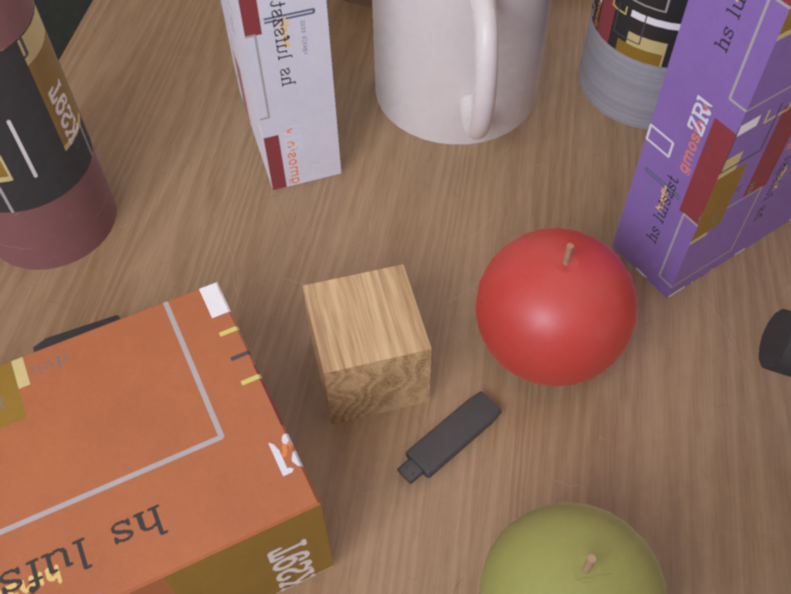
<question>The plug at (449, 437) is how far from the mug at (444, 61)? Give it in m. Return JSON.</question>
<answer>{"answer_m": 0.17}</answer>
<question>In this picture, how far from the camera is the surface at (622, 47)? Give it in m. Return JSON.</question>
<answer>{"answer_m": 0.42}</answer>
<question>farther from camera: the cube at (368, 343) than the surface at (412, 7)? Return JSON.</question>
<answer>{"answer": false}</answer>
<question>I want the one farther from the camera, the surface at (745, 206) or the surface at (711, 97). Return JSON.</question>
<answer>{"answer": "surface at (745, 206)"}</answer>
<question>Tell me the distance from the viewpoint to the mug at (444, 61). Give it in m. Return JSON.</question>
<answer>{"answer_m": 0.40}</answer>
<question>Range to the plug at (449, 437)? Give it in m. Return JSON.</question>
<answer>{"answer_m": 0.35}</answer>
<question>Need depth of the surface at (661, 215) from the camera. Give it in m. Return JSON.</question>
<answer>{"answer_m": 0.36}</answer>
<question>Range to the surface at (565, 302)? Give it in m. Return JSON.</question>
<answer>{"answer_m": 0.32}</answer>
